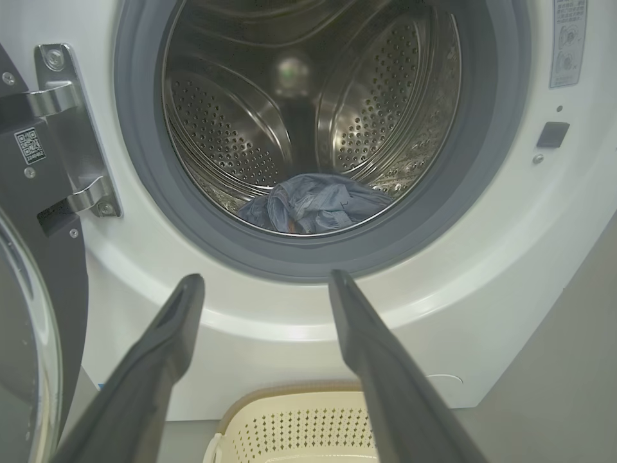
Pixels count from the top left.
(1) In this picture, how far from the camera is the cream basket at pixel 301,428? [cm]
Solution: ~44.7 centimetres
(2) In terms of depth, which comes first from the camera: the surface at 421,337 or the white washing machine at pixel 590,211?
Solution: the white washing machine at pixel 590,211
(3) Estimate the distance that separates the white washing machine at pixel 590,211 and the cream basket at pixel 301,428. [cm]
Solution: ~42.3 centimetres
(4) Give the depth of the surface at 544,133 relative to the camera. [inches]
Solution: ~10.7 inches
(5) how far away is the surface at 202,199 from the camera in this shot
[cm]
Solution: ~30.4 centimetres
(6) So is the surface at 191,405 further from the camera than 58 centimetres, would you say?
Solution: no
